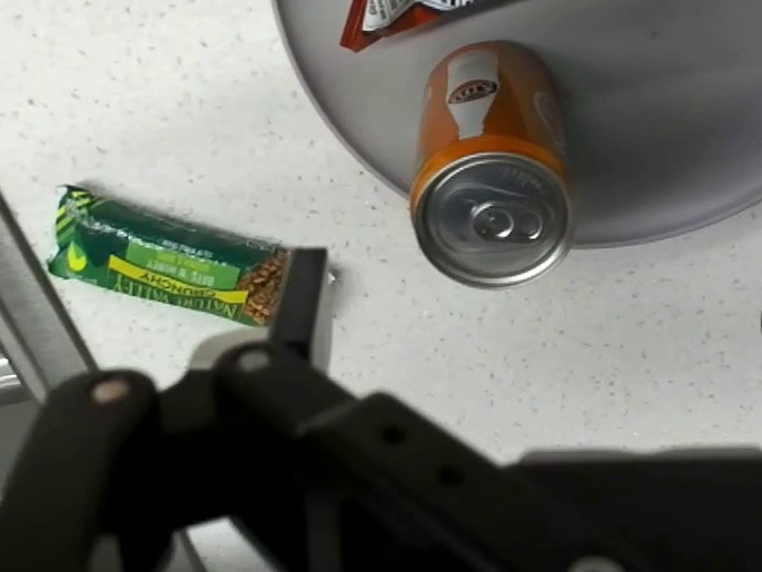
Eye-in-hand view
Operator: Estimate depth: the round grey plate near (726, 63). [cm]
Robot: 34.2
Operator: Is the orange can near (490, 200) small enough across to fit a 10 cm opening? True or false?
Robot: True.
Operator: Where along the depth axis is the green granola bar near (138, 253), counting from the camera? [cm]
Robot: 37.7
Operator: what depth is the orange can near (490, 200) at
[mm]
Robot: 267
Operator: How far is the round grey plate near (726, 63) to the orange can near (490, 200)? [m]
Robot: 0.144
